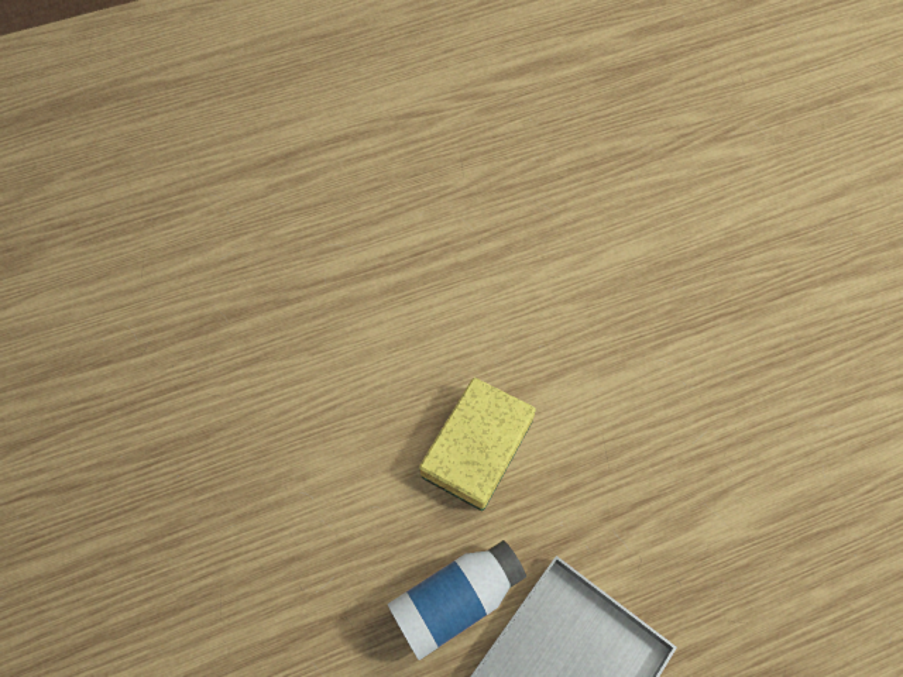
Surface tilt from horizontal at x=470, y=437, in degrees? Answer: 0 degrees
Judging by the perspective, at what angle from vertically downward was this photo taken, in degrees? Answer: 27 degrees
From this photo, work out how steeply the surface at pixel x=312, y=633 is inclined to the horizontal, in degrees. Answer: 0 degrees
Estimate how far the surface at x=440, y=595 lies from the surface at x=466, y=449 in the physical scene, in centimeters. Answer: 11.0 cm
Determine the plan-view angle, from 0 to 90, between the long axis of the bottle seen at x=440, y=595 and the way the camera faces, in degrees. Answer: 60 degrees
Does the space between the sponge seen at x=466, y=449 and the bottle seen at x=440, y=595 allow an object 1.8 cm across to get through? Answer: Yes
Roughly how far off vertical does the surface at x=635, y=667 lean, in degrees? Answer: 90 degrees
